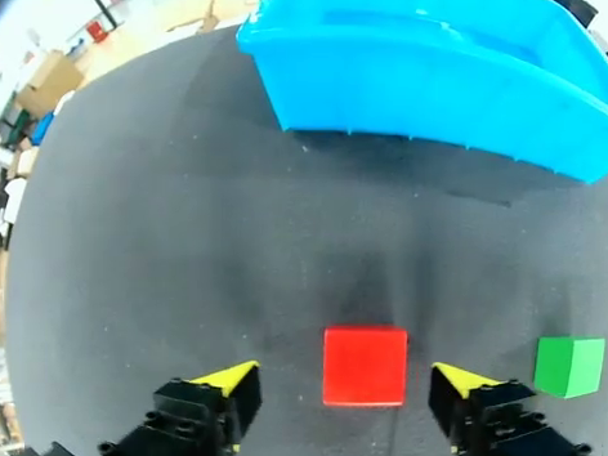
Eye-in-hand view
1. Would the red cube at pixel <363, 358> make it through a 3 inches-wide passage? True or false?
true
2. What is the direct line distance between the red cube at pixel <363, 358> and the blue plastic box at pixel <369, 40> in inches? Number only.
4.6
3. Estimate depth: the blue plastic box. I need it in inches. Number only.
2.9
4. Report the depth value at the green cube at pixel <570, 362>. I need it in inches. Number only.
3.6
